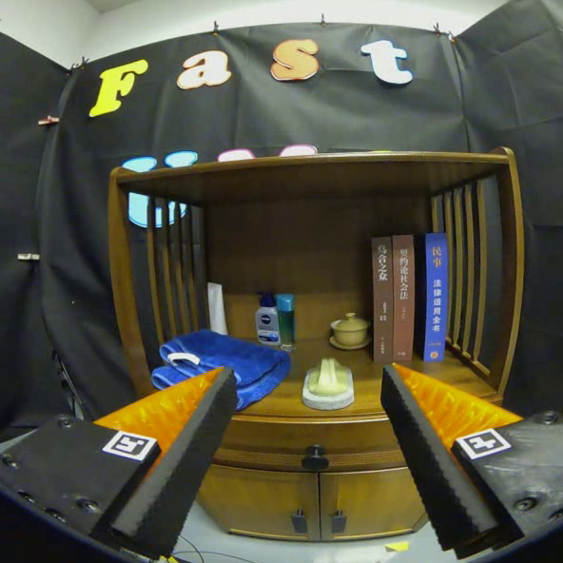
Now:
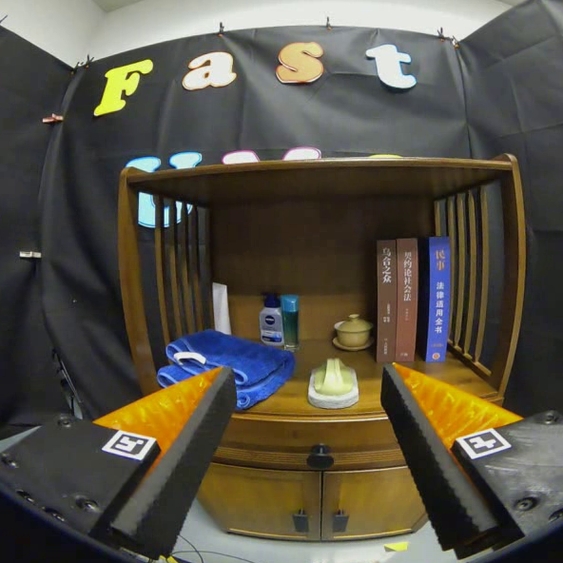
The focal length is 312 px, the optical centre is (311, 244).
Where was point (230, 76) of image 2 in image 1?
[225, 75]
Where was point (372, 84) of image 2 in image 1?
[368, 80]
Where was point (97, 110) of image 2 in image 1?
[92, 111]
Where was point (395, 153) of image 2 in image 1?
[391, 149]
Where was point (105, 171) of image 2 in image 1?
[101, 172]
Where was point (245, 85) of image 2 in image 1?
[240, 83]
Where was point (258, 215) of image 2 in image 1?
[252, 213]
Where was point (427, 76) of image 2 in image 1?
[424, 71]
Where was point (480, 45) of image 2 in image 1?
[477, 39]
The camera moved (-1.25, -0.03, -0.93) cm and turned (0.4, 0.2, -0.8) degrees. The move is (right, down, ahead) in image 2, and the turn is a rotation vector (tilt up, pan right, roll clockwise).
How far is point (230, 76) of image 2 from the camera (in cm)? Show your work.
Match in image 1: (225, 75)
Lens distortion: too large to triangulate
Depth by eye: about 106.1 cm
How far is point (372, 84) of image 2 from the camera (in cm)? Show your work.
Match in image 1: (368, 80)
Lens distortion: too large to triangulate
Depth by eye: about 106.6 cm
